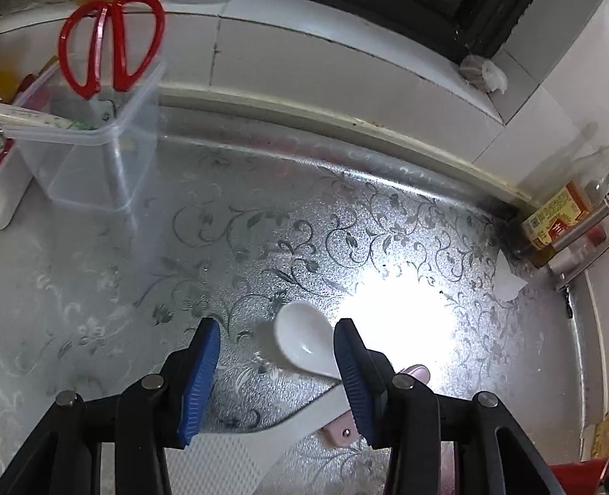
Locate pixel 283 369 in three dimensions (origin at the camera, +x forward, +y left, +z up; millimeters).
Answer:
(190, 13, -82)

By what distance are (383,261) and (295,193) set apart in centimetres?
9.9

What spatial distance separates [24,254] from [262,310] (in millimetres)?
193

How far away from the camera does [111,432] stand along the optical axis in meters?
0.059

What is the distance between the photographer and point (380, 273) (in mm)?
255

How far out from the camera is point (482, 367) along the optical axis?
9.77 inches

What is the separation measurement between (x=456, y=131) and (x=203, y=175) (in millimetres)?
256

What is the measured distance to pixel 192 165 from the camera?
24.0 centimetres

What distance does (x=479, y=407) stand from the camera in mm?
66

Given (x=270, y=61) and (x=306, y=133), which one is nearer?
(x=270, y=61)

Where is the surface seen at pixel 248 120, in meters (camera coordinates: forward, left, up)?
(0.245, 0.048, 0.112)

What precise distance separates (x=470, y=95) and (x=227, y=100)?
9.42 inches

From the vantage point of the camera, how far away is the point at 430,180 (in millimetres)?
318

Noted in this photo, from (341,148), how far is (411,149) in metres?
0.073

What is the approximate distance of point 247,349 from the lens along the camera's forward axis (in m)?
0.189

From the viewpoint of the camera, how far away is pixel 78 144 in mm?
121

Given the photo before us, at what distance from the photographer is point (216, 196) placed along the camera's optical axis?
0.234m

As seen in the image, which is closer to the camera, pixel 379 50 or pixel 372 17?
pixel 379 50

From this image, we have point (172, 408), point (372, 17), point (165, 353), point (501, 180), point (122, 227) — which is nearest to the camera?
point (172, 408)

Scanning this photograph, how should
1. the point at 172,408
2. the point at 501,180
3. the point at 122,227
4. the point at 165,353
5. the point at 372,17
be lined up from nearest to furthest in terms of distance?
the point at 172,408 < the point at 165,353 < the point at 122,227 < the point at 372,17 < the point at 501,180

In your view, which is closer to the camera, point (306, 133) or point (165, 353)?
point (165, 353)

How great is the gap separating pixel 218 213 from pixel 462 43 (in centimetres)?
34.0

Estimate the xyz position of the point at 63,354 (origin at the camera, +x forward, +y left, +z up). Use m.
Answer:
(0.139, 0.155, -0.071)
